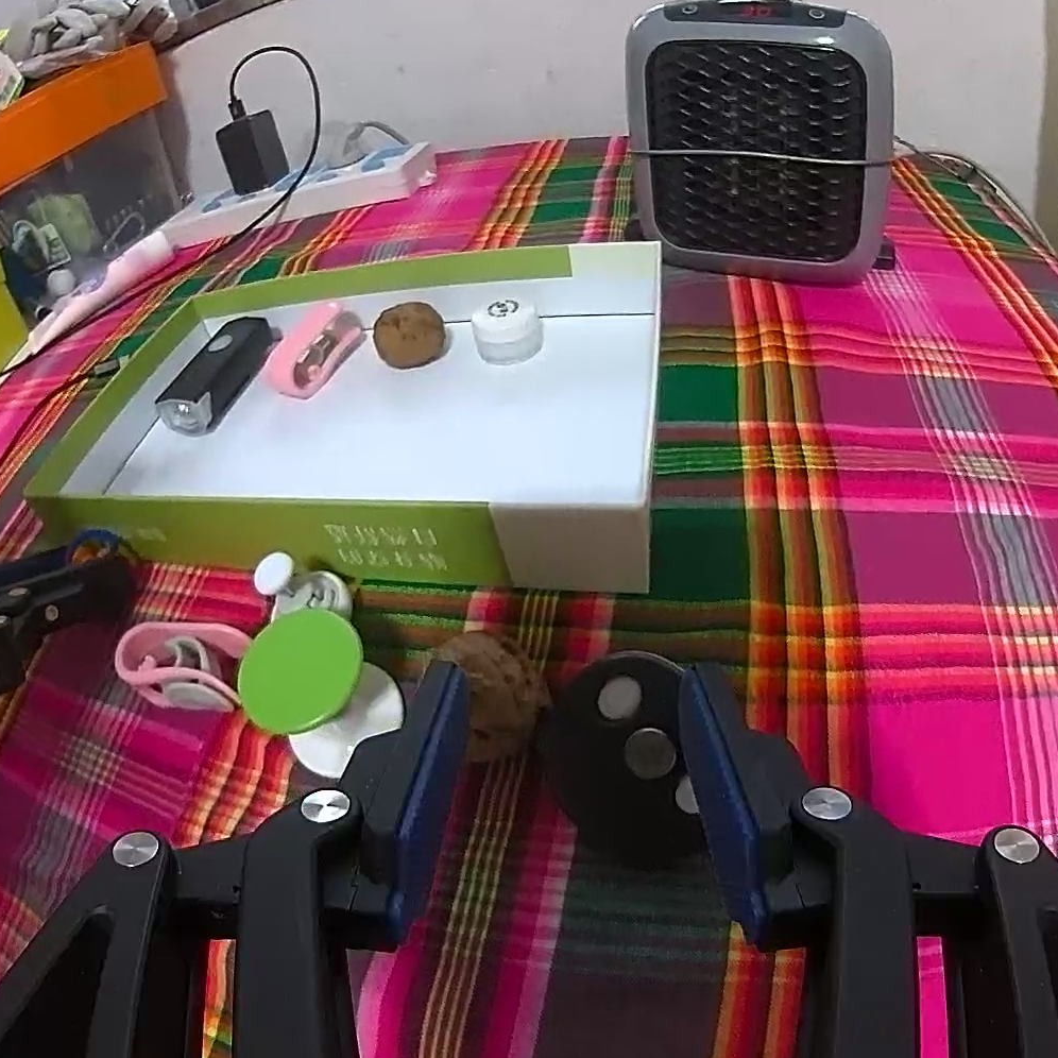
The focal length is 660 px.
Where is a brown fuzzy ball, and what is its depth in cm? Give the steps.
Location: (505, 678)
Edges: (476, 631), (518, 754)
Size in the image = sqrt((518 - 476)**2 + (754 - 631)**2) = 130 px
Actual size ~ 2.9 cm
Distance from the camera = focal length * actual size / size in the image = 660 * 2.9 / 130 = 14.7 cm
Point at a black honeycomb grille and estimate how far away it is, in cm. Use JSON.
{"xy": [717, 94], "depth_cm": 22.0}
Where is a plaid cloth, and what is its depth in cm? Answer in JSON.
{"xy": [965, 558], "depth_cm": 16.7}
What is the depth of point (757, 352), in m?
0.242
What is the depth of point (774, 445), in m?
0.207
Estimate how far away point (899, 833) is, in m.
0.069
